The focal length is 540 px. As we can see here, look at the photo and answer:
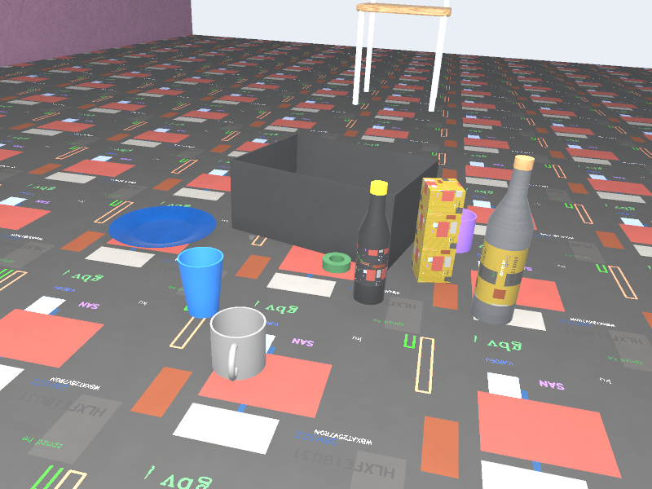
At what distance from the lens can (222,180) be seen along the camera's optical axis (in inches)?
62.91

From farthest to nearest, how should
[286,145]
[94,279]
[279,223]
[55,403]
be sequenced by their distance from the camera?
[286,145] → [279,223] → [94,279] → [55,403]

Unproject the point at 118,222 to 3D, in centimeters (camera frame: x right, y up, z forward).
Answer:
(-48.3, 5.0, 125.4)

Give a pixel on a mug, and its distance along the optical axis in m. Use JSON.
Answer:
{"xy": [238, 347], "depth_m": 0.781}

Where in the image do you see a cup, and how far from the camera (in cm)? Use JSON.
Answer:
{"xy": [201, 279], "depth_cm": 90.4}

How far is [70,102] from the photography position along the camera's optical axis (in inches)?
96.12

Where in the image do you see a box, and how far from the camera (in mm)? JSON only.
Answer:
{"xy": [437, 229], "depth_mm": 1050}

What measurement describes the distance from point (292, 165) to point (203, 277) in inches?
25.51

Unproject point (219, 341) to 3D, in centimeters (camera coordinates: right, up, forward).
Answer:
(-15.5, -14.0, 78.3)

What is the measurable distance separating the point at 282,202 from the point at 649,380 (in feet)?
2.512

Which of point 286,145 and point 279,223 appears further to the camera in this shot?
point 286,145

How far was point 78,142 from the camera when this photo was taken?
188.1cm

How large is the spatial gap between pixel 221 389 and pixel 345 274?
41.1cm

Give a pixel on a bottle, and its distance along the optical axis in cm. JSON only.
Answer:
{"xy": [372, 248], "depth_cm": 96.4}

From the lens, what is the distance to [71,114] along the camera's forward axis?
7.336ft

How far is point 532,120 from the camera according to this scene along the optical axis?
8.459ft

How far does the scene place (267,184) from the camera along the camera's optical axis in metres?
1.199

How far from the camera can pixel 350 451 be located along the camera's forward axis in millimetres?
693

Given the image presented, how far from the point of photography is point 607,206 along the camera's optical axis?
5.109 ft

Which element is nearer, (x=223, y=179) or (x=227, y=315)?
(x=227, y=315)

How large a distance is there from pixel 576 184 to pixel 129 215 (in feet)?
4.436
